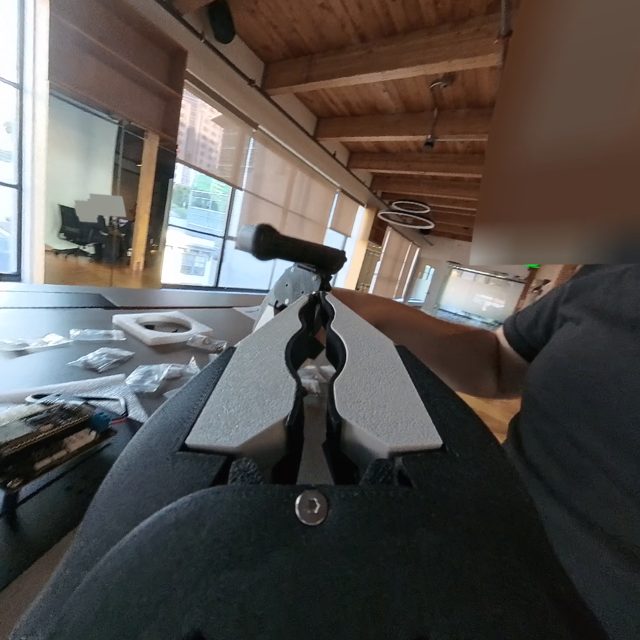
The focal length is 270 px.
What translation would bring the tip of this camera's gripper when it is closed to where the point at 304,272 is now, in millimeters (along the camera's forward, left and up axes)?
(155, 17, 40)

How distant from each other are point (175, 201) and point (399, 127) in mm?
3247

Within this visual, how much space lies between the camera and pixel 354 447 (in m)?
0.070

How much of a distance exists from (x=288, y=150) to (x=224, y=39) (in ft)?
5.359

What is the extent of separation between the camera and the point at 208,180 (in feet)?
12.115

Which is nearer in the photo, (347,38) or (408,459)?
(408,459)

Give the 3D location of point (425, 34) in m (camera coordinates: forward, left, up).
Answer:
(2.453, -0.964, 2.608)

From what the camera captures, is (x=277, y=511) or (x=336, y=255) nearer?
(x=277, y=511)

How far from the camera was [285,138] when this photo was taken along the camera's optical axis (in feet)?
13.494

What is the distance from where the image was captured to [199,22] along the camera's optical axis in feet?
9.099

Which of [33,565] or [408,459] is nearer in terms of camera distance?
[408,459]

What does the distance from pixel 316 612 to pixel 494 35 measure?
347.7 centimetres

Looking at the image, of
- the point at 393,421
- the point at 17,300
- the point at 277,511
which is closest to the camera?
the point at 277,511

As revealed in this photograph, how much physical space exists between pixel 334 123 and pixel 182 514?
538.9 cm

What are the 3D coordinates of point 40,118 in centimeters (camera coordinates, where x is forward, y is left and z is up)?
(205.0, 213.2, 154.1)

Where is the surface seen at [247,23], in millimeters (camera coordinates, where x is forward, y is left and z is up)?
(2911, 786, 3211)

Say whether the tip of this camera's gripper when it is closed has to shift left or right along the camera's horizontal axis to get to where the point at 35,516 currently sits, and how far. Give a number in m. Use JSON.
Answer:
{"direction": "left", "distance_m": 0.164}

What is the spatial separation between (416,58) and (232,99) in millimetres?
2174

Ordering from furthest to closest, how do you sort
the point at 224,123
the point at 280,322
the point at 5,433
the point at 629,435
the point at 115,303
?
1. the point at 224,123
2. the point at 115,303
3. the point at 629,435
4. the point at 5,433
5. the point at 280,322

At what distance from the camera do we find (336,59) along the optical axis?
2963mm

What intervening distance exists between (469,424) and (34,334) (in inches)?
20.56

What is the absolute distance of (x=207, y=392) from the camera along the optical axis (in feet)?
0.258

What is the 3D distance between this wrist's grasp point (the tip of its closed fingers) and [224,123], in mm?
4306

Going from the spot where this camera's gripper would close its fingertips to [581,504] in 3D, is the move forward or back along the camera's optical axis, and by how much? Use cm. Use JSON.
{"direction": "forward", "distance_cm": 5.3}

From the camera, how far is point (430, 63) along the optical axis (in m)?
2.450

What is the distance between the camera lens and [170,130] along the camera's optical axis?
2.765m

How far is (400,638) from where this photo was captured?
0.121ft
